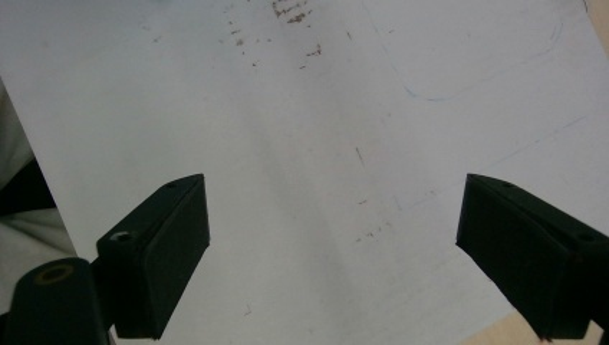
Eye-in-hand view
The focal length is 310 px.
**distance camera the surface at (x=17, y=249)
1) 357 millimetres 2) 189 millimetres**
1) 357 millimetres

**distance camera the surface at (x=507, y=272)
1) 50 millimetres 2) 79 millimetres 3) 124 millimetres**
2) 79 millimetres

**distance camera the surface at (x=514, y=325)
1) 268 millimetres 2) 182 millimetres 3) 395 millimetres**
1) 268 millimetres

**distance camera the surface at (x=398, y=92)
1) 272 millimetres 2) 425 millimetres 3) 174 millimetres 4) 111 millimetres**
1) 272 millimetres

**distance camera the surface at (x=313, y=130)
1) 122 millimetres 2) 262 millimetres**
2) 262 millimetres

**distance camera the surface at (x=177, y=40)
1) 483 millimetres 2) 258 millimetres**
2) 258 millimetres

